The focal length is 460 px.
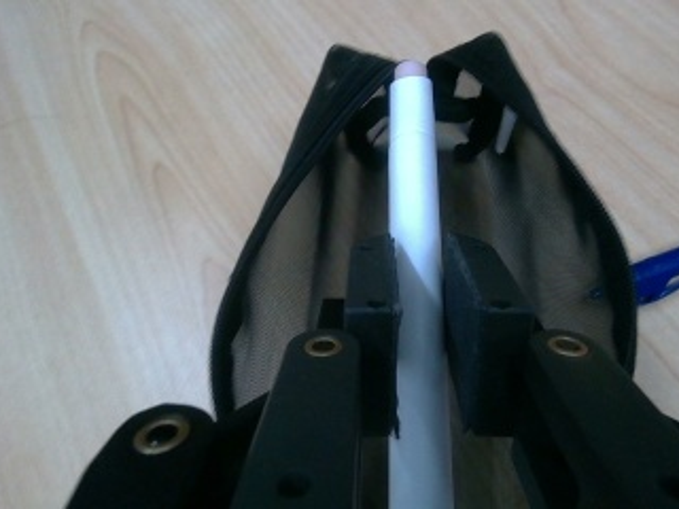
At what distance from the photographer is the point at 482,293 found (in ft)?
0.255

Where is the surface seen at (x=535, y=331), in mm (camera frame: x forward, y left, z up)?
(75, -33, -13)

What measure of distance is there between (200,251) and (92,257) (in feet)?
0.161

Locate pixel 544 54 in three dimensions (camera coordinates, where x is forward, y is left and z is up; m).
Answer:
(0.223, -0.103, 0.101)

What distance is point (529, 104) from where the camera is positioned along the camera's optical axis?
13.0cm

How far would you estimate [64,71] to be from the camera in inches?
10.25

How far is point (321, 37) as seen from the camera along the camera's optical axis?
246 mm

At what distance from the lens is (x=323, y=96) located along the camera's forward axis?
146 millimetres

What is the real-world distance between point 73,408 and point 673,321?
23.2 centimetres

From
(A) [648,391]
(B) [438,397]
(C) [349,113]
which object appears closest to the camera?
(B) [438,397]

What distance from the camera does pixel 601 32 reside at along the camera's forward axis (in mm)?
224

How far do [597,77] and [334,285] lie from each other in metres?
0.162

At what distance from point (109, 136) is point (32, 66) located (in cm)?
7.5

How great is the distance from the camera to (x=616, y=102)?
206 millimetres

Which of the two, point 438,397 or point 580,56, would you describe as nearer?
point 438,397

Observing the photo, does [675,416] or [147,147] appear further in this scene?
[147,147]

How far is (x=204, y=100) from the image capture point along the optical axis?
23.9cm
